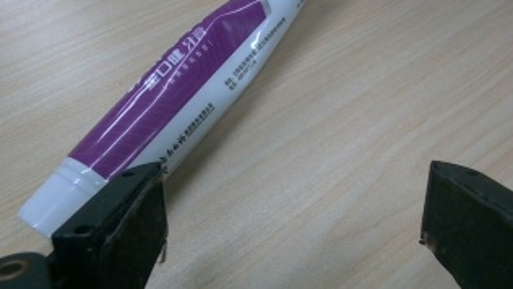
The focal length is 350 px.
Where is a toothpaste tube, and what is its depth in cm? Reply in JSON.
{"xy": [159, 120], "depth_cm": 12.5}
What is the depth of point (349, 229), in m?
0.131
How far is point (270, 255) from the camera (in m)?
0.125
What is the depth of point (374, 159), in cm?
14.7
